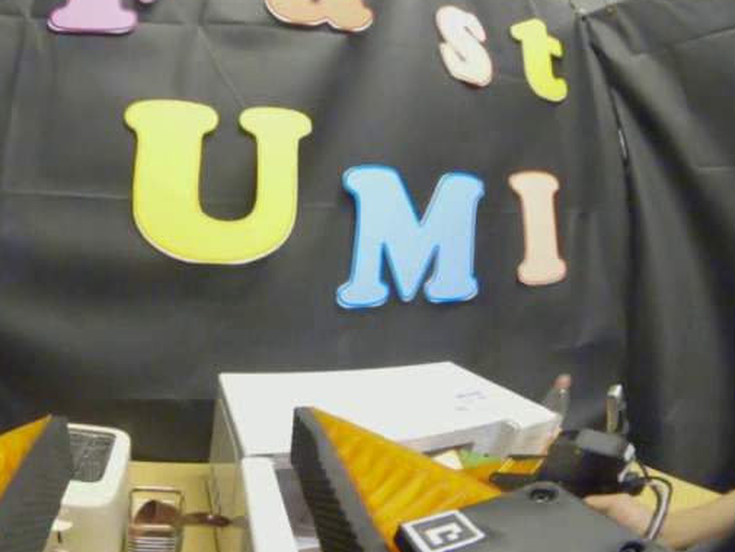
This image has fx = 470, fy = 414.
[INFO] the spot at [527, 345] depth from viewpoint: 47.4 in
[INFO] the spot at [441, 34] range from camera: 41.8 in
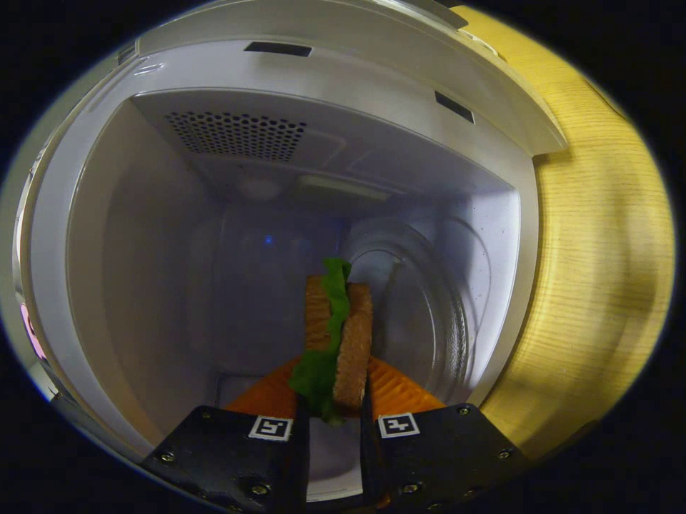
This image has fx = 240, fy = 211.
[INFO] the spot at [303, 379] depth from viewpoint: 3.5 in
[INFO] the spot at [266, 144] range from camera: 3.3 in
